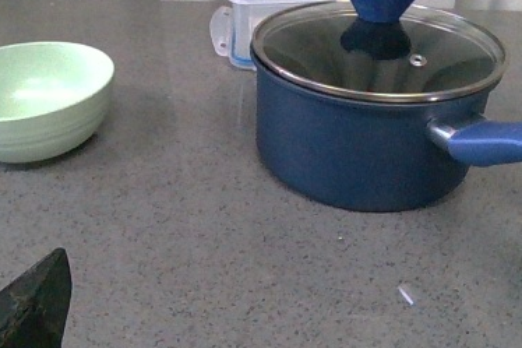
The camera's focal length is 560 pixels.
(1) Is the green bowl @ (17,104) located at the right of the gripper, in this picture? Yes or no?
Solution: No.
(2) How far must you still advance to be level with the green bowl?
Solution: Around 13.7 inches to go.
